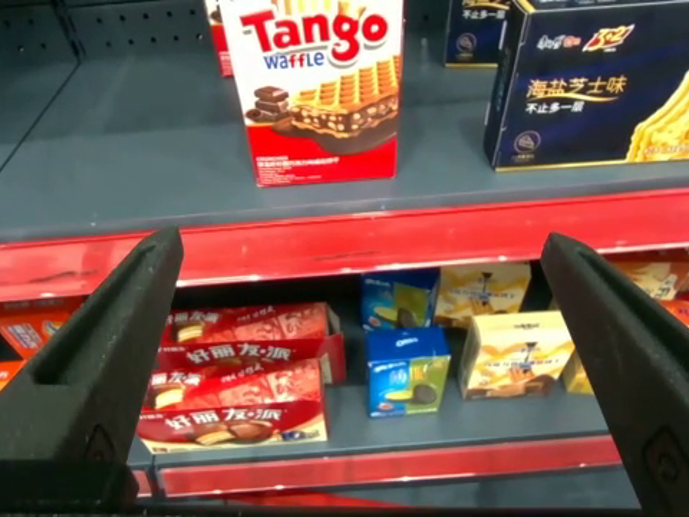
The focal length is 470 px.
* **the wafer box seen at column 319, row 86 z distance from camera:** 25.5 cm
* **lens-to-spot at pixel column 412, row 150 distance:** 32.8 cm
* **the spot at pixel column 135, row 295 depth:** 9.3 cm
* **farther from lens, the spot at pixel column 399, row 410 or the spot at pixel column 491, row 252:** the spot at pixel column 399, row 410
